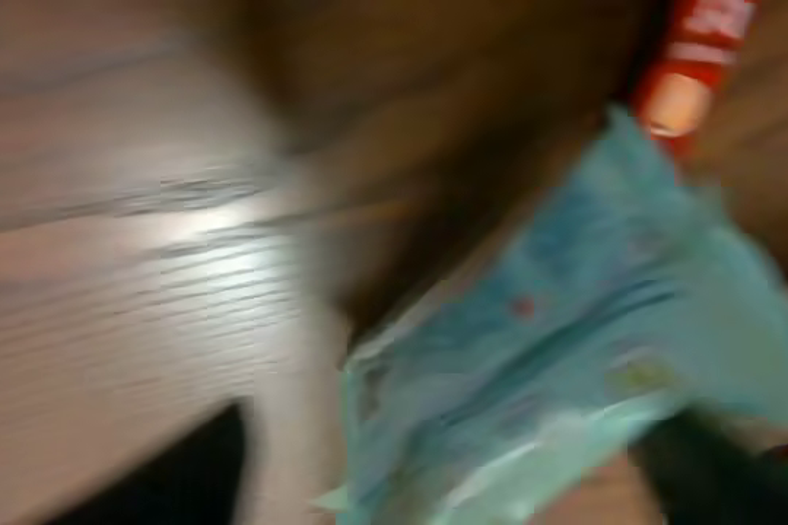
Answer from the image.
Q1. how far r the fingers from the red sachet near (698, 59)
Give it in cm.
A1. 11.6 cm

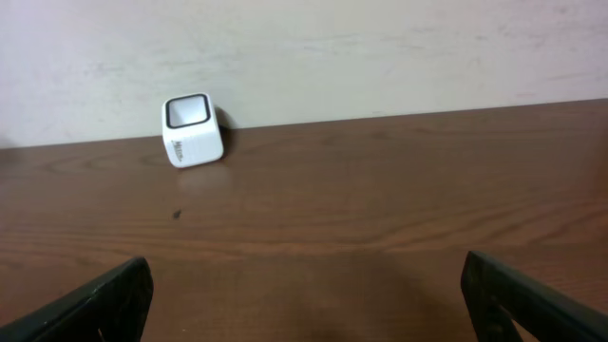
Q2. how far r the fingers from the scanner near (193, 128)
Give it in cm.
A2. 43.4 cm

